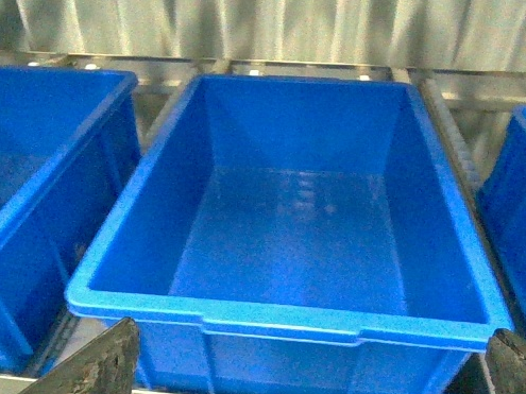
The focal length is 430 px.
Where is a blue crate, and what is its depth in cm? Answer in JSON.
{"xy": [288, 247], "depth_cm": 63.0}
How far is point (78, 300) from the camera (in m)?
0.340
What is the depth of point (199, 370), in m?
0.403
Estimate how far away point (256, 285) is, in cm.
57.2
